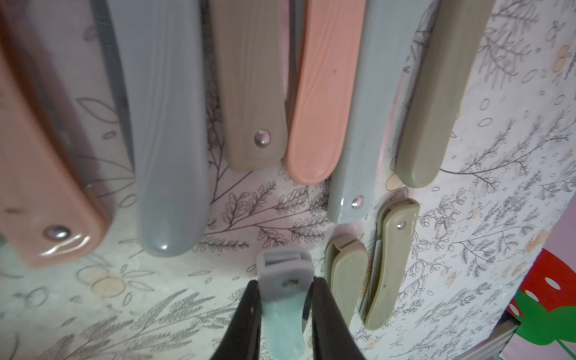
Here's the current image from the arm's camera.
Question: How far back from the lens is the spot at pixel (349, 151)?
Answer: 8.0 centimetres

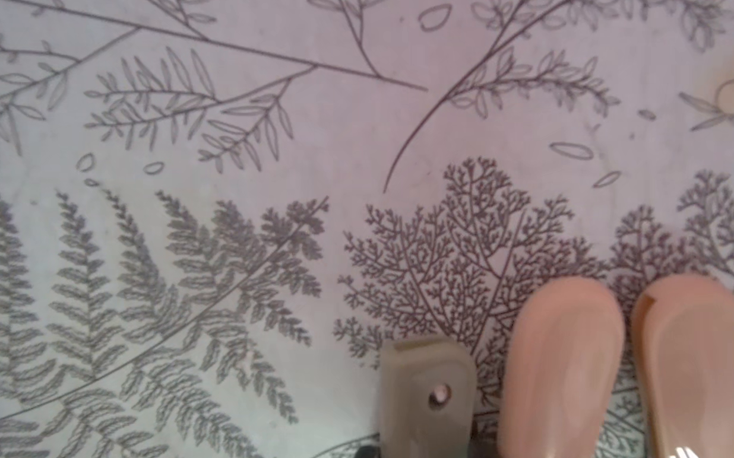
Question: How far back from the lens is the grey-green fruit knife at (425, 394)?
Answer: 8.0 centimetres

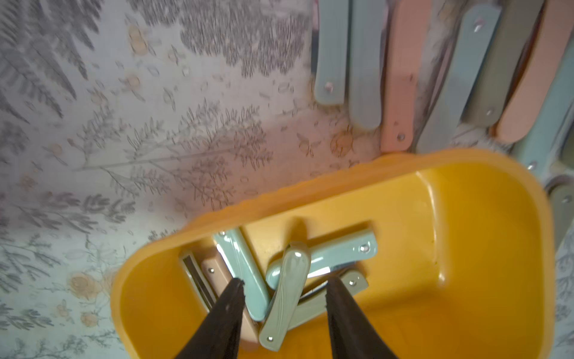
Question: How far back from the lens is the topmost sage fruit knife at (284, 298)?
Answer: 17.0 centimetres

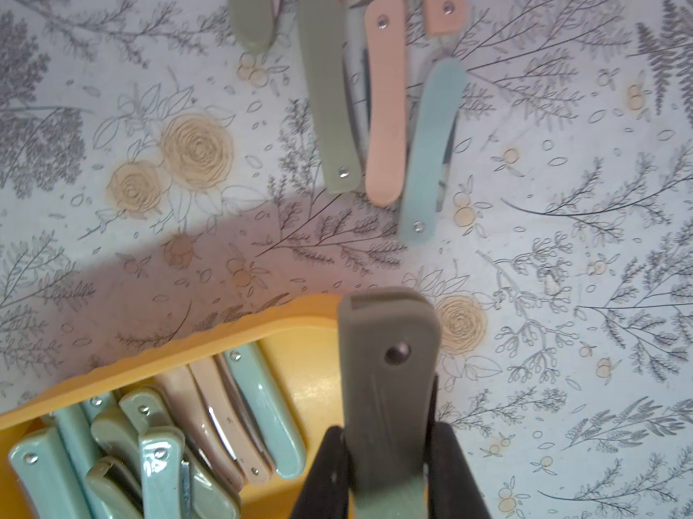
Question: How far back from the lens is the fruit knife at (387, 362)?
Answer: 7.6 centimetres

